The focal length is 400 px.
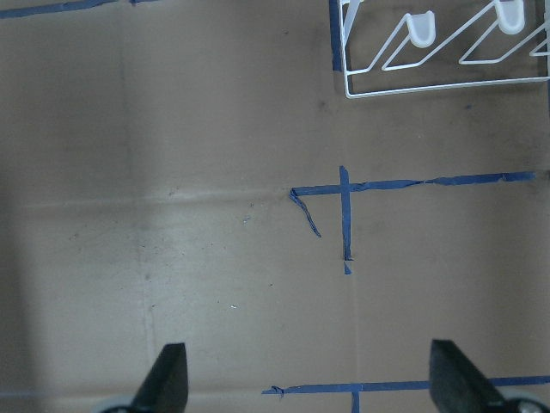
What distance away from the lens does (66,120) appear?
0.483 meters

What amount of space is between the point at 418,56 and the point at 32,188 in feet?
1.594

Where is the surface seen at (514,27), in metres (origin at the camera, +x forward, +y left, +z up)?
(0.285, -0.170, 0.128)

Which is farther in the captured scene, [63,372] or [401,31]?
[63,372]

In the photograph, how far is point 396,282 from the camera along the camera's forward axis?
0.470 meters

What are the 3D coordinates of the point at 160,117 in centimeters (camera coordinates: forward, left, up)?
(47.5, 13.8, 10.6)

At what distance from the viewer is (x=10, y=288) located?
0.502m

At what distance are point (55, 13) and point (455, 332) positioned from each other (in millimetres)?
607

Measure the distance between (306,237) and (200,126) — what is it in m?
0.181

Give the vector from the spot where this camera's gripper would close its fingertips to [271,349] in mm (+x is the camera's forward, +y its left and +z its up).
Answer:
(325, 18, -116)

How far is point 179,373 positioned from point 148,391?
23 millimetres

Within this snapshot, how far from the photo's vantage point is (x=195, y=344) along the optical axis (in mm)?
491

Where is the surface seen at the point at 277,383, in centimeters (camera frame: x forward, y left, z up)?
(48.7, 0.0, -21.5)

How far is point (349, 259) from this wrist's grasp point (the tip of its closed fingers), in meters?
0.320

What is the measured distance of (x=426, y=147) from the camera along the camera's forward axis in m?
0.458

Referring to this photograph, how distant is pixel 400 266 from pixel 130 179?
338 mm

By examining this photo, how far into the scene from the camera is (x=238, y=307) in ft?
1.589

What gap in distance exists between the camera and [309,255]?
0.475 meters

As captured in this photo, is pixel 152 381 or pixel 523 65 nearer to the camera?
pixel 152 381

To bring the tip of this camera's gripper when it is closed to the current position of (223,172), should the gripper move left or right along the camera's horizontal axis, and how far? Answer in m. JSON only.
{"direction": "left", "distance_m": 0.076}

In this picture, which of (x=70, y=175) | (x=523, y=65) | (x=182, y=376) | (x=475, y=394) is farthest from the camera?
(x=70, y=175)

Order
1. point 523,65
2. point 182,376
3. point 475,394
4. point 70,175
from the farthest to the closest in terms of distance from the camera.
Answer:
1. point 70,175
2. point 523,65
3. point 182,376
4. point 475,394

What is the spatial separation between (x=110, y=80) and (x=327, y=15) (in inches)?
10.47

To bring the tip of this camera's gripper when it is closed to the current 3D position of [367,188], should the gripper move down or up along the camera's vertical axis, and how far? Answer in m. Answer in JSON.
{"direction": "up", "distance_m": 0.079}

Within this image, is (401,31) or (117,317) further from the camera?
(117,317)

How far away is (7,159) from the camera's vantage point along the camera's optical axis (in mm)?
491

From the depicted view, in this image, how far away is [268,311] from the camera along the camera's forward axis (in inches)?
18.98
